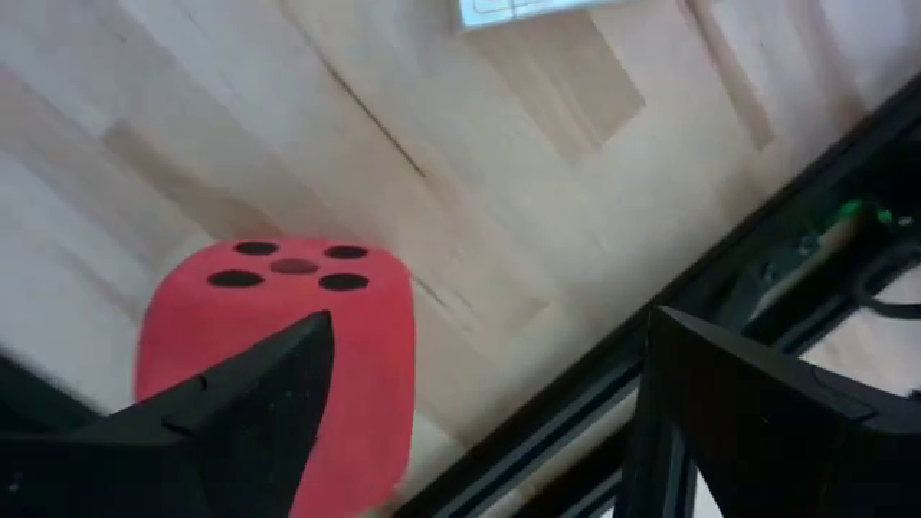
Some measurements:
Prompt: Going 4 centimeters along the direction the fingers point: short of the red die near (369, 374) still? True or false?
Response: False

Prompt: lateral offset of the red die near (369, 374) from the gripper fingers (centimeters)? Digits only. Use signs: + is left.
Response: 3.8

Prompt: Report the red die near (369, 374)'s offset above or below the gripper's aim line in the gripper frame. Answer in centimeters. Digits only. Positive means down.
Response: 2.7

